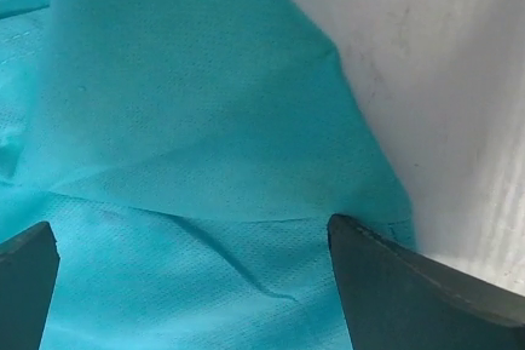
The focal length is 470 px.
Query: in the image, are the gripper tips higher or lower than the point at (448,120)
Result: lower
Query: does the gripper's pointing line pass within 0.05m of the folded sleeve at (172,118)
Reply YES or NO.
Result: YES
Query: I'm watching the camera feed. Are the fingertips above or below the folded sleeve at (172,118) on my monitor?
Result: below
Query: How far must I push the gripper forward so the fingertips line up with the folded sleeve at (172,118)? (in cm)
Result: 3.0
